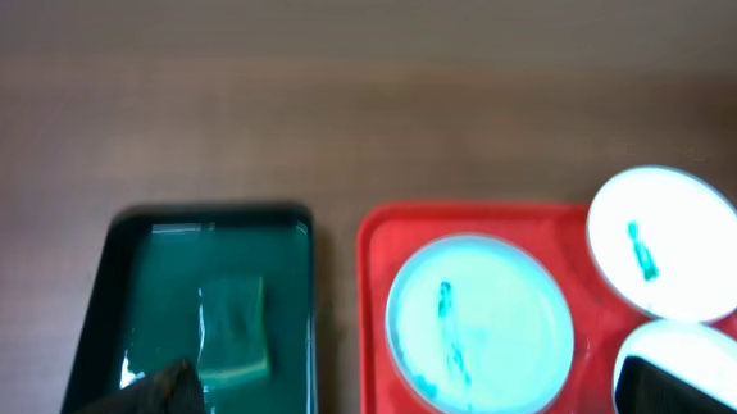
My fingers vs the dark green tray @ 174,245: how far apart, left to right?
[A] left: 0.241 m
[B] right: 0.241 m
[A]
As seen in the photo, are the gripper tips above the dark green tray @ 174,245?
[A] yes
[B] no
[B]
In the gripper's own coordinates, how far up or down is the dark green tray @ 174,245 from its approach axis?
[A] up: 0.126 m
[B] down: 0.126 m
[B]
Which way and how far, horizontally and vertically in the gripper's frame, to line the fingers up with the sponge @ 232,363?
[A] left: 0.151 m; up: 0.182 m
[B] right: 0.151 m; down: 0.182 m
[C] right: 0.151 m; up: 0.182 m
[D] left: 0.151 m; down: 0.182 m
[D]
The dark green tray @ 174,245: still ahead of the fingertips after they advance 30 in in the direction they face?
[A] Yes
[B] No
[B]
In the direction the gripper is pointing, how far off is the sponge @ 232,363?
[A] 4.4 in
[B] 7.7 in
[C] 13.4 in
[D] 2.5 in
[B]
